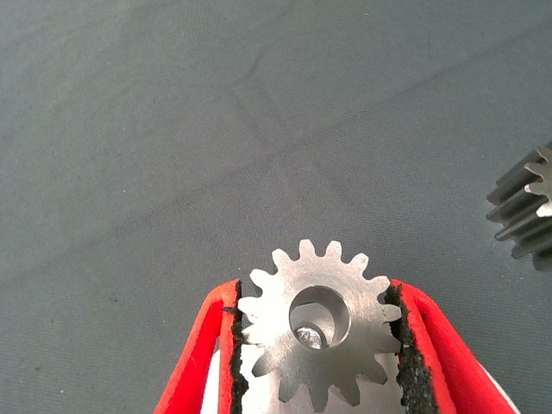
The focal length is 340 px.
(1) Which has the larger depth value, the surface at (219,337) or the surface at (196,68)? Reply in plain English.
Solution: Measured from the camera, the farther of the surface at (219,337) and the surface at (196,68) is the surface at (196,68).
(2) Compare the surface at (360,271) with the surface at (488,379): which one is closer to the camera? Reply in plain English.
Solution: In the comparison between the surface at (360,271) and the surface at (488,379), the closer to the camera is the surface at (488,379).
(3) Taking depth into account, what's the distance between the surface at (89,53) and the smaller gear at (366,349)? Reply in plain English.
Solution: The 3D distance between the surface at (89,53) and the smaller gear at (366,349) comes to 0.236 metres.
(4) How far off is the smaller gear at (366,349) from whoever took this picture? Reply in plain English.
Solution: The camera is separated from the smaller gear at (366,349) by 0.078 metres.
